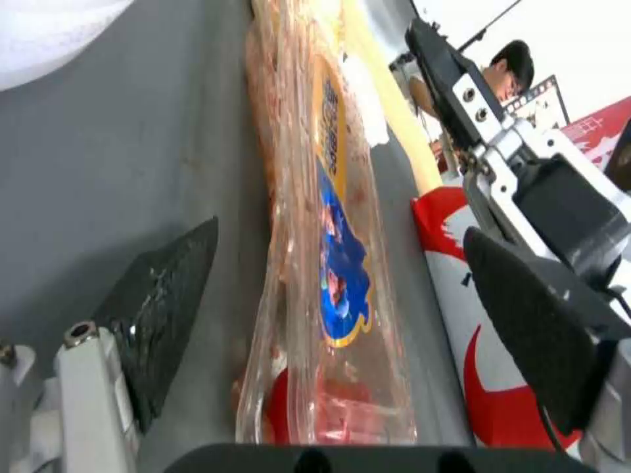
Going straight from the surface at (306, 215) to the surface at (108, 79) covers 85 millimeters.
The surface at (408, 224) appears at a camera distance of 413 millimeters.
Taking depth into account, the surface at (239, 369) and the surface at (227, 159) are 78 millimeters apart.
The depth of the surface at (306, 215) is 117 millimeters.
